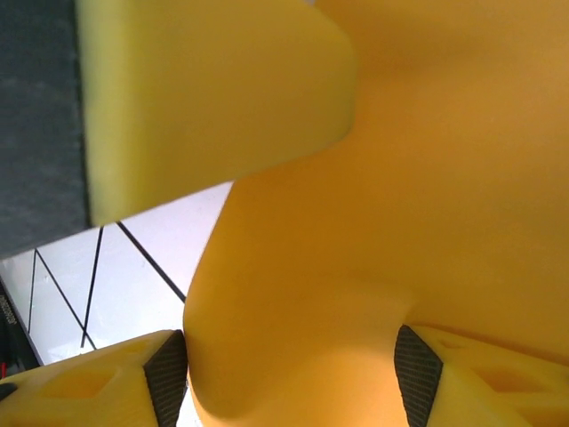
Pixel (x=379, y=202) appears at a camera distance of 3.6 in.
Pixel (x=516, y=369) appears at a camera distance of 2.7 in.
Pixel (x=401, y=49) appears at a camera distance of 3.3 in.
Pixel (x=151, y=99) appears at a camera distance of 1.4 in.
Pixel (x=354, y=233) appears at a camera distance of 3.7 in.
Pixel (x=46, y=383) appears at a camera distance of 2.6 in.
